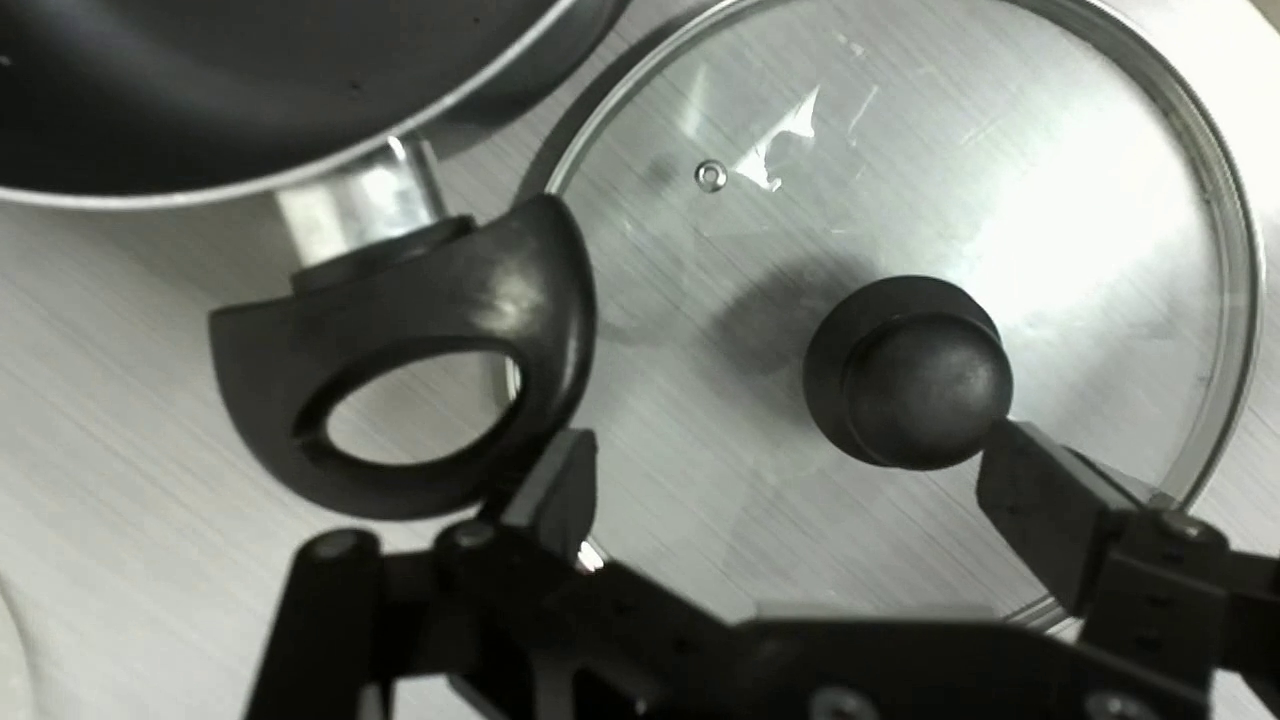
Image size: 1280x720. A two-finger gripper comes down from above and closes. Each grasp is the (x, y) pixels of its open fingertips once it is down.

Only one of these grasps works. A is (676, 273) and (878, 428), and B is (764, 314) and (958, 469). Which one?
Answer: B

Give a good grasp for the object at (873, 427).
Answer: [[795, 309], [978, 415]]

